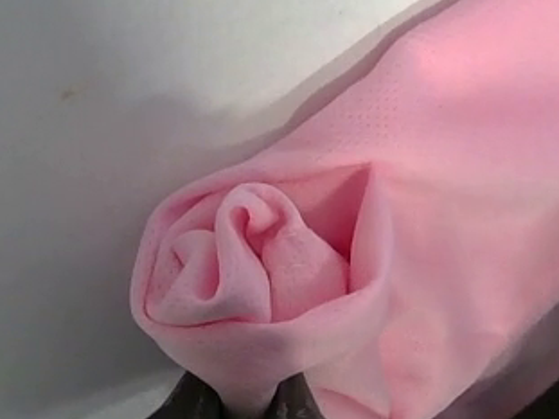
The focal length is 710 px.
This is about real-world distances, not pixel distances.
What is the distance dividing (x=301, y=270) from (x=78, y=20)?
5.8 centimetres

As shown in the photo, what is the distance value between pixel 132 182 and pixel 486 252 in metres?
0.09

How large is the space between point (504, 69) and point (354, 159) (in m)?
0.04

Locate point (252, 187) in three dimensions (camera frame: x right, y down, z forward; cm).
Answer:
(-0.5, -0.4, 12.9)

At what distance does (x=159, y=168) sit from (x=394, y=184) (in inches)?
1.91

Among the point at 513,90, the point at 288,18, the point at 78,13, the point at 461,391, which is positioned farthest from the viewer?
the point at 461,391

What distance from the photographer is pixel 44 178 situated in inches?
4.48

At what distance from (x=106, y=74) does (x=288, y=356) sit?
58 millimetres

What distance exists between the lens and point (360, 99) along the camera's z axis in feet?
0.45

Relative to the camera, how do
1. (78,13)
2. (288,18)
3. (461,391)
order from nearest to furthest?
(78,13), (288,18), (461,391)

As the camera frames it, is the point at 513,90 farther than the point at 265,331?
Yes

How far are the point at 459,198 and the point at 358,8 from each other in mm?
47

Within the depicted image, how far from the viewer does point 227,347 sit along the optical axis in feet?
0.40

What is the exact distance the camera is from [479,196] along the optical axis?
0.16m

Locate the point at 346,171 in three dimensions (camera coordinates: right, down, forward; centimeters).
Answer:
(1.3, -0.7, 13.8)

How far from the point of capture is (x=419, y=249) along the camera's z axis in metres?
0.16

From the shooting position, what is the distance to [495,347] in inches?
7.11

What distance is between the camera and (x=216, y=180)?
0.424 feet

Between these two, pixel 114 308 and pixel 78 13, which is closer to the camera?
pixel 78 13

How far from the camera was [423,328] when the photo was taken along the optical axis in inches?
6.61

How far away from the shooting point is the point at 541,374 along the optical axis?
0.21 m

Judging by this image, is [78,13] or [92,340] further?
[92,340]

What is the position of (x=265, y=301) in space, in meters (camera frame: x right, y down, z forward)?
(-0.003, 0.017, 0.127)
